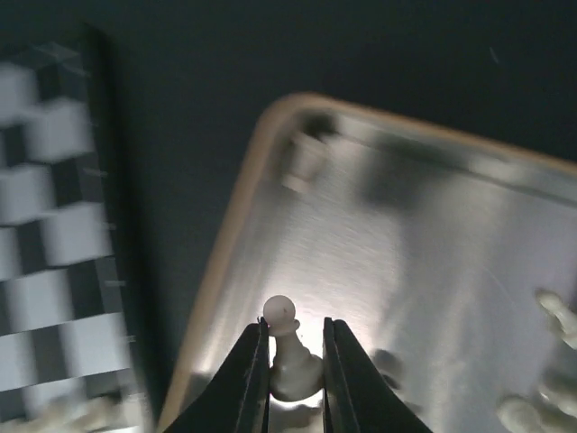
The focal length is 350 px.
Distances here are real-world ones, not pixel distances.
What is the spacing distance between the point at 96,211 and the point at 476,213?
208mm

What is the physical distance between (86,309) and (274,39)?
0.191m

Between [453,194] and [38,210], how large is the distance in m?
0.238

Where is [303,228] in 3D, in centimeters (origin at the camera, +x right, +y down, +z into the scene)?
(1.0, 0.6, 19.2)

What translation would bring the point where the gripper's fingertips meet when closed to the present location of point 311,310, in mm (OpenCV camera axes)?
(11, 17, 94)

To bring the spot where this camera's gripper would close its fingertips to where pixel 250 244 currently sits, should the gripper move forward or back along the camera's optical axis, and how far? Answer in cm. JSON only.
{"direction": "forward", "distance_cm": 7.8}

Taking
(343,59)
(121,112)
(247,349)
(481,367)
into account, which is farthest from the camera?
(121,112)

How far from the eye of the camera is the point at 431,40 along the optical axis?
186 mm

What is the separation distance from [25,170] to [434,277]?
9.69 inches

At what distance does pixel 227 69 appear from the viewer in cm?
20.8

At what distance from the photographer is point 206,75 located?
0.211 metres

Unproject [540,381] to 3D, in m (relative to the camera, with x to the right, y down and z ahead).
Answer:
(0.121, 0.077, 0.165)

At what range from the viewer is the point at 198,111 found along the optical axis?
0.691ft

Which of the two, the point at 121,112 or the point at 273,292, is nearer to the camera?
the point at 273,292

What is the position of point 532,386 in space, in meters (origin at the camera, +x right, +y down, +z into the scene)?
(0.118, 0.080, 0.166)

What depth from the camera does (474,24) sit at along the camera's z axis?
7.18 inches

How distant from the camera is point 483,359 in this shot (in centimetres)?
17.1

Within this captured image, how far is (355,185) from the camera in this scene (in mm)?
188

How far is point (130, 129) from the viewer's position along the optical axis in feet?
0.719

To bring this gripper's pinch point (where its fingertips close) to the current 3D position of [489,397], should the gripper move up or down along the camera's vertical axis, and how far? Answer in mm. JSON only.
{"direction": "down", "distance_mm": 54}

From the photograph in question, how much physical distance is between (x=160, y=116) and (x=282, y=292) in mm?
129

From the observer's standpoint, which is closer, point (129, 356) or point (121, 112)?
point (129, 356)

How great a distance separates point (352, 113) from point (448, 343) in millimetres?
123

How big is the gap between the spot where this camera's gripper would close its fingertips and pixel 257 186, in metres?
0.069

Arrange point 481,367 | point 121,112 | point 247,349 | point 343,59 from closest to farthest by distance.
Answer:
1. point 247,349
2. point 481,367
3. point 343,59
4. point 121,112

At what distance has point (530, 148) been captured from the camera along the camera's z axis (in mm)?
174
